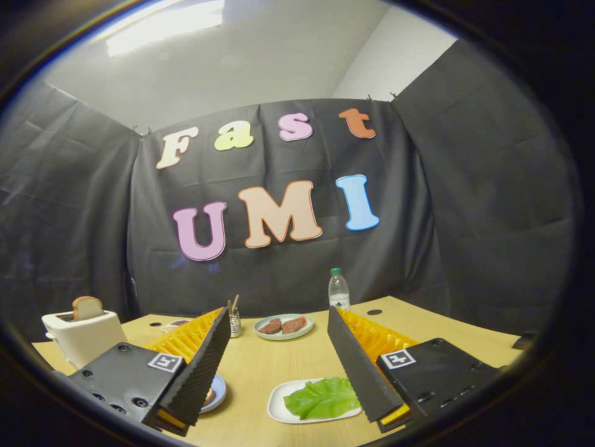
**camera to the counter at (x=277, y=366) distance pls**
Roughly 382 millimetres

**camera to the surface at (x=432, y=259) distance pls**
Roughly 893 millimetres

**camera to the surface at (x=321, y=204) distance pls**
Roughly 1026 millimetres

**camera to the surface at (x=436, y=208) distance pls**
Roughly 941 millimetres

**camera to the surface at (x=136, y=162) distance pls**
Roughly 1064 millimetres

